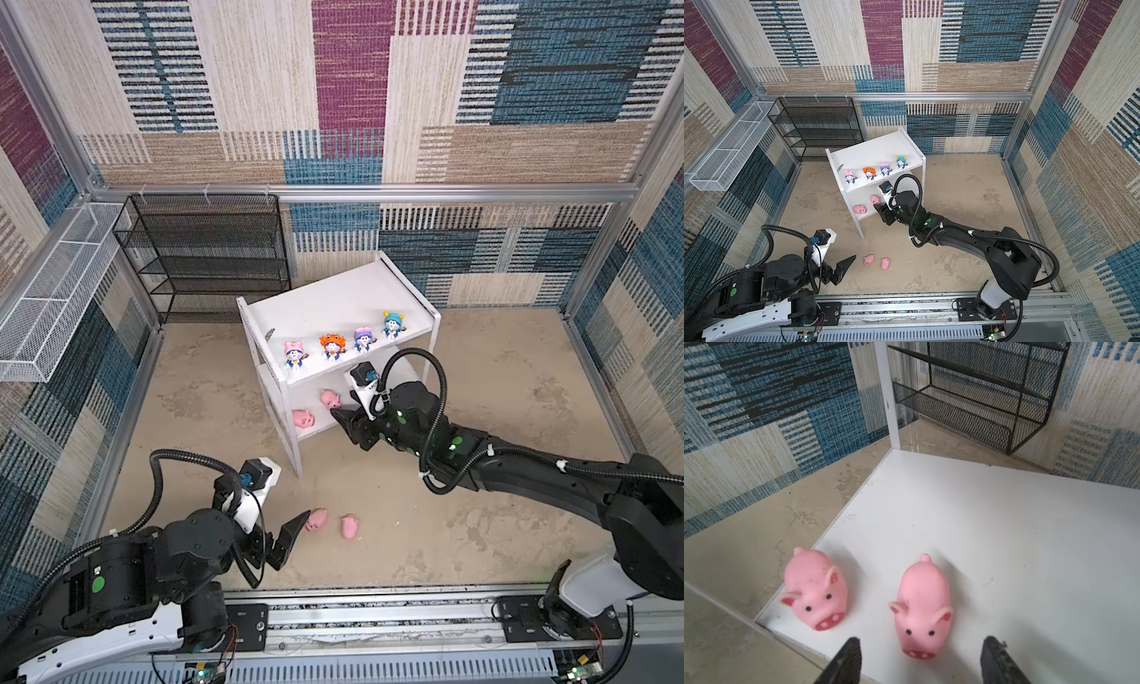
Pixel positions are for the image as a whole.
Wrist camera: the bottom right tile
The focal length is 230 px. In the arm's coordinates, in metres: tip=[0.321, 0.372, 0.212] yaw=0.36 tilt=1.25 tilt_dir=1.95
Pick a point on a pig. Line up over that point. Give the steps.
Pig: pixel (922, 606)
Where the gripper would land: (923, 676)
Gap right in the picture ≈ 0.001 m
Gap up in the picture ≈ 0.023 m
Picture right, in the arm's axes = (cos(yaw), sin(yaw)) = (cos(0.36), sin(0.36)) = (0.936, 0.352)
Picture up, in the arm's axes = (-sin(yaw), cos(yaw)) = (-0.352, 0.936)
Move = gap right × picture right + gap up × picture up = 0.001 × (0.936, 0.352) + 0.023 × (-0.352, 0.936) = (-0.007, 0.022) m
Goal = tip + move = (0.321, 0.372) + (-0.007, 0.022) = (0.314, 0.394) m
Distance to move = √((-0.007)² + 0.022²) = 0.023 m
Already lined up (within 0.02 m)? 0.023 ≥ 0.02, so no
